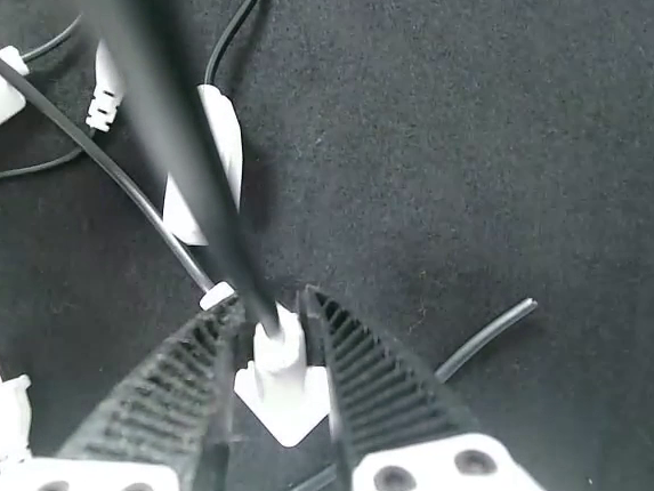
Distance of the white plug near 277,347 from the lens? A rough figure will do.
0.12 metres.
Distance of the surface at 484,1 from the lens? A rough figure will do.
0.20 metres.
Distance of the surface at 360,25 from the lens? A rough figure will do.
0.20 metres.
Distance of the surface at 6,282 from the lens? A rough figure will do.
0.19 metres.
Distance of the surface at 563,147 from the lens? A rough figure will do.
0.19 metres.
